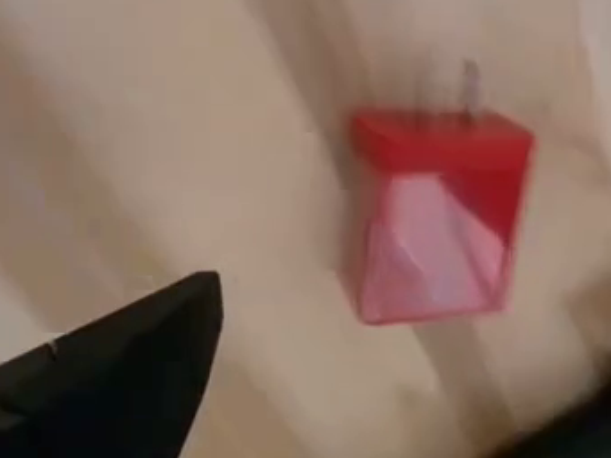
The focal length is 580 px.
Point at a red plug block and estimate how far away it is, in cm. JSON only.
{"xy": [434, 224], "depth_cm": 15.6}
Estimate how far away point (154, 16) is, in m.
0.137
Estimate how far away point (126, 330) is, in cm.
7.8
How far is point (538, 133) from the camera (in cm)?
18.9
